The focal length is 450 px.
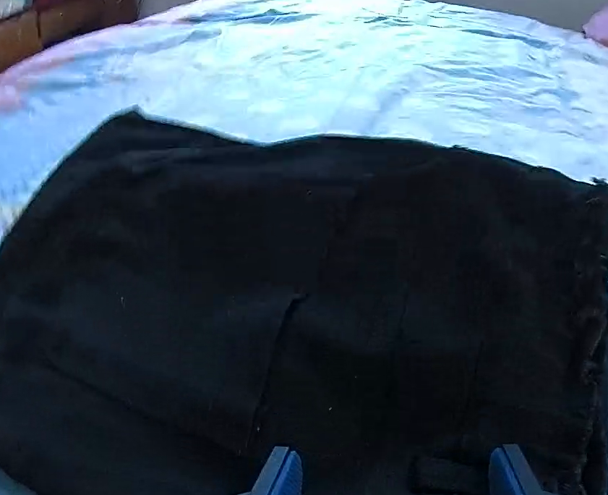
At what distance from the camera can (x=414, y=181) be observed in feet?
0.563

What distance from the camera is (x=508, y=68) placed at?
21.73 inches

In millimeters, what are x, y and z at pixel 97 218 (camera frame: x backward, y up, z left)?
(-208, 19, 104)

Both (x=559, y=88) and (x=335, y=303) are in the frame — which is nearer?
(x=335, y=303)

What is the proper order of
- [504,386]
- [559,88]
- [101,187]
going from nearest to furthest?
[504,386] → [101,187] → [559,88]

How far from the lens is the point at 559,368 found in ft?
0.376

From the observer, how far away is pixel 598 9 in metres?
1.657

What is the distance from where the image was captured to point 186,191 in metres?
0.199

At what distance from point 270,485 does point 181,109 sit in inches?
16.35

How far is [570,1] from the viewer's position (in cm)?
169.9

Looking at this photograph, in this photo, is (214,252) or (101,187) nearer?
(214,252)

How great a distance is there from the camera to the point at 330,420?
11.9cm

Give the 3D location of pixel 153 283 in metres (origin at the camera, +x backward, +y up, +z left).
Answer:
(-0.171, -0.012, 0.060)

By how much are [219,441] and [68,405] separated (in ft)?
0.202

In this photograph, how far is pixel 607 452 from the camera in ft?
0.323

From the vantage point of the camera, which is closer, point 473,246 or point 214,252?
point 473,246

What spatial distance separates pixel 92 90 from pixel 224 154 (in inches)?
19.93

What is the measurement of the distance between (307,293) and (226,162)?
91 mm

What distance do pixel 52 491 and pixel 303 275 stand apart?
0.380ft

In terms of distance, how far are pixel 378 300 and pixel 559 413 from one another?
68mm

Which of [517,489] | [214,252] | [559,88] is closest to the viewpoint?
[517,489]

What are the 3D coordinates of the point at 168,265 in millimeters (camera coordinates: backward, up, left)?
(-176, -5, 56)

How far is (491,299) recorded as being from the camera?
0.441 feet
